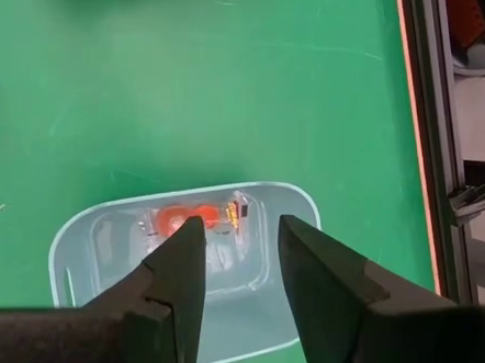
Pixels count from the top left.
the teal tray near <75, 254> side relative to gripper (left/right): left
fingertip plane to the teal tray near <75, 254>: 8.6 cm
the teal tray near <75, 254> up/down from approach axis (gripper frame): down 6.2 cm
